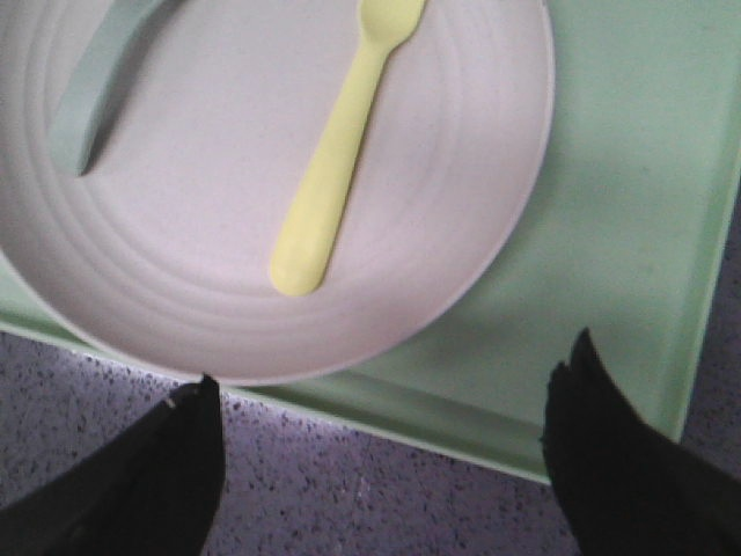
What's the sideways correction so the jaws line up with the plate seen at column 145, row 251?
Options: 0.095 metres to the right | 0.095 metres to the left
=> 0.095 metres to the left
How far must I push the gripper forward so the fingertips line up with the green tray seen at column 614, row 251?
Options: 0.493 metres | 0.313 metres | 0.198 metres | 0.126 metres
=> 0.126 metres
Is the small bright yellow plastic fork less than 0.3 metres away from the gripper tips or not?
Options: Yes | No
=> Yes
How much farther forward along the gripper's axis is the plate than the fingertips?
Options: 0.226 metres | 0.067 metres | 0.123 metres | 0.037 metres
=> 0.123 metres
Does the green tray sit on the left-hand side of the gripper in this picture?
Options: No | Yes
=> No
